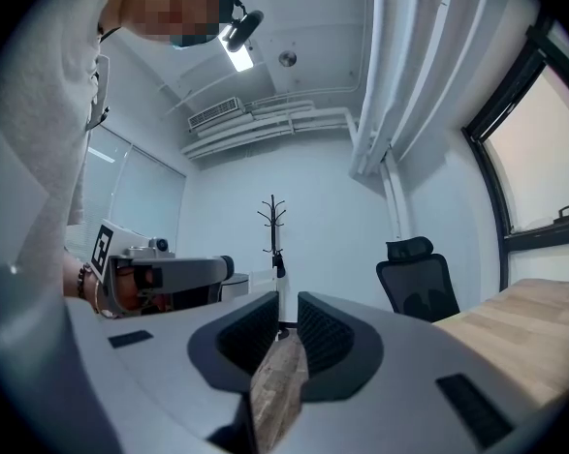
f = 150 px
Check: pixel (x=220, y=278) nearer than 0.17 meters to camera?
yes
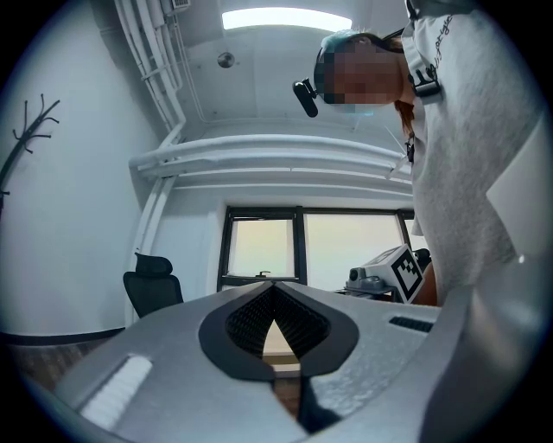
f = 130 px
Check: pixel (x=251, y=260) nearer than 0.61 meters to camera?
no
